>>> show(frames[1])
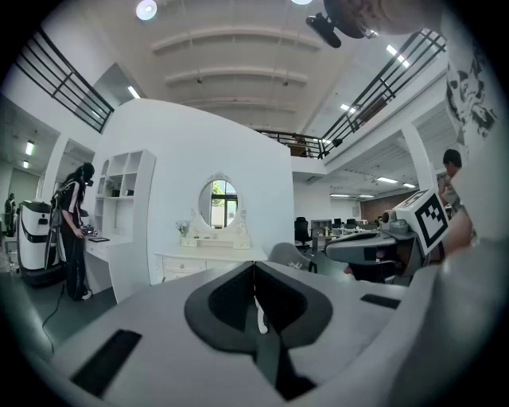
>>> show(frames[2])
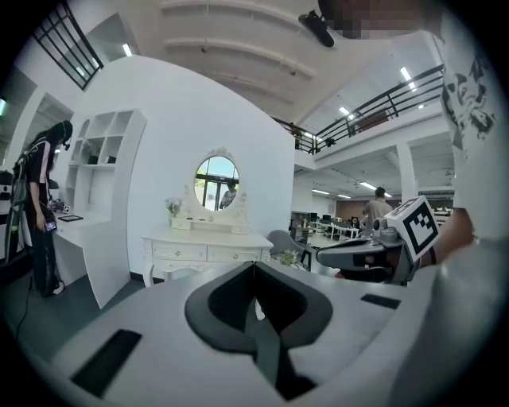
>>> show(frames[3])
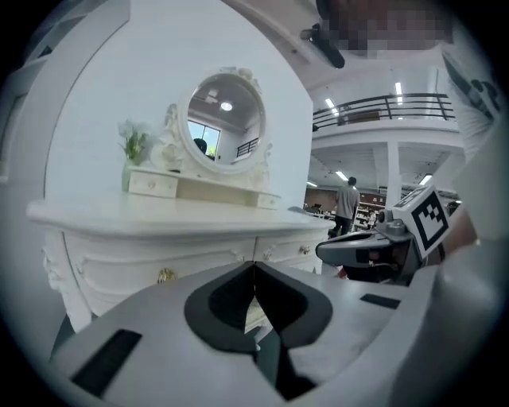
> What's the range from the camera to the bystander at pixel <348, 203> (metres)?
2.10
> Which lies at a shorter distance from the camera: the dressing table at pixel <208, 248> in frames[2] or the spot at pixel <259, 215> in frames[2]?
dressing table at pixel <208, 248> in frames[2]
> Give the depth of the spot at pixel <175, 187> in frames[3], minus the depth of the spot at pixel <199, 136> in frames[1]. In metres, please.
-1.07
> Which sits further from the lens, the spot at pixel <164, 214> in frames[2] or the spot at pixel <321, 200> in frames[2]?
spot at pixel <321, 200> in frames[2]
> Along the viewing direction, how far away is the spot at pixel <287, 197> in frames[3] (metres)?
1.00
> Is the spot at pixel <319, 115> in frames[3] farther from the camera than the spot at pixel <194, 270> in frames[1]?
yes
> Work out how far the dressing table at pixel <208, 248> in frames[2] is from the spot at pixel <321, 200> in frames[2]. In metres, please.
6.31
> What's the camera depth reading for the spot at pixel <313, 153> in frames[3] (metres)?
3.57
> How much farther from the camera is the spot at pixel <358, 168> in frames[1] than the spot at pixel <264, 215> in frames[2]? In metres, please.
1.70
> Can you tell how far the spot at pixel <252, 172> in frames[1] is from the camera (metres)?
1.46
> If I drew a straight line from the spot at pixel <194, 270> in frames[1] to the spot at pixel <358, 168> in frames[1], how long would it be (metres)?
4.74
